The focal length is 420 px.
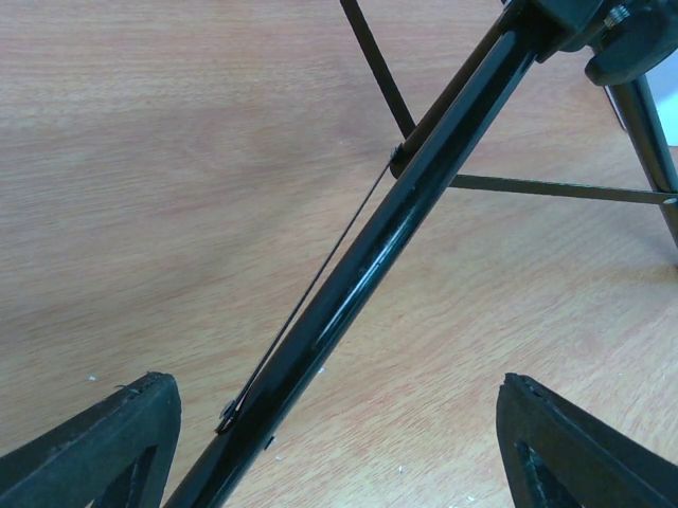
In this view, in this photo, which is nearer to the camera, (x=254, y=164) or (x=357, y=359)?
(x=357, y=359)

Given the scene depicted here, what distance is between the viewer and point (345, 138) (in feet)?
0.910

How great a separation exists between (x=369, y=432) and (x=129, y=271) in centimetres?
13.8

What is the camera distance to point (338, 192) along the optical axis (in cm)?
25.6

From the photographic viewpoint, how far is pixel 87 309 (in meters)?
0.180

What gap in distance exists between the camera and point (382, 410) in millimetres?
208

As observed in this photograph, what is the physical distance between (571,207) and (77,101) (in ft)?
1.150

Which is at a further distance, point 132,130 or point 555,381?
point 555,381

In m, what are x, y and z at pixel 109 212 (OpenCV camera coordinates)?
(-0.110, -0.019, 0.201)

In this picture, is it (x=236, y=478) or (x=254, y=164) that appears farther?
(x=254, y=164)

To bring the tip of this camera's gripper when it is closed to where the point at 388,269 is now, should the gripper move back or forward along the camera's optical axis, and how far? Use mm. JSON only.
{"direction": "forward", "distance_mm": 22}

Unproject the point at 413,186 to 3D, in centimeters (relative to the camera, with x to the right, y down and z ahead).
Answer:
(2.2, -1.8, 11.7)

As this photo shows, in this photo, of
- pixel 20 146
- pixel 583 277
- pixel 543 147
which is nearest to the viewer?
pixel 20 146

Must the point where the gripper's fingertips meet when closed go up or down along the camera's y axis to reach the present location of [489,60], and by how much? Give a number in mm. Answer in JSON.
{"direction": "up", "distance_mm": 91}

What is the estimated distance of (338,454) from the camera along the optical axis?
0.192 meters

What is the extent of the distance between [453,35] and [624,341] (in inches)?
11.54

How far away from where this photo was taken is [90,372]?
17.1 centimetres

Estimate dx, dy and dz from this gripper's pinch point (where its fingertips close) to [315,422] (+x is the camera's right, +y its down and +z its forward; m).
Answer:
(-0.010, 0.047, 0.099)

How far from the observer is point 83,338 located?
0.175 metres

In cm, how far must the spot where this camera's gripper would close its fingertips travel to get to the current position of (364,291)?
3.0

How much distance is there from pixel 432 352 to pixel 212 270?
0.128m

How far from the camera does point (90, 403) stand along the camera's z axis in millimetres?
166

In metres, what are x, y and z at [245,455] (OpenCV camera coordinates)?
(-0.023, 0.053, 0.107)

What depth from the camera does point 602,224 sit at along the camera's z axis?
1.110 feet

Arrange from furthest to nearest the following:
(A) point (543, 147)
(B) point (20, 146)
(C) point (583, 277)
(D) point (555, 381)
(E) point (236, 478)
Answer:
(A) point (543, 147), (C) point (583, 277), (D) point (555, 381), (B) point (20, 146), (E) point (236, 478)

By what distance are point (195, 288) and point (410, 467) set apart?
0.447 ft

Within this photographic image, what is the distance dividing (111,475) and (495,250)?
262 mm
